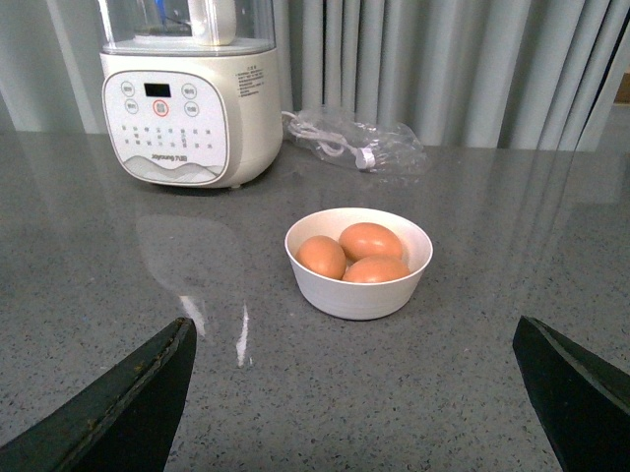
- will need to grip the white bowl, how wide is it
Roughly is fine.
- 11 centimeters
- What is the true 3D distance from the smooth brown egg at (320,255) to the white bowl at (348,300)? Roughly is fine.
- 5 centimeters
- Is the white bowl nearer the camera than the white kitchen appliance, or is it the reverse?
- the white bowl
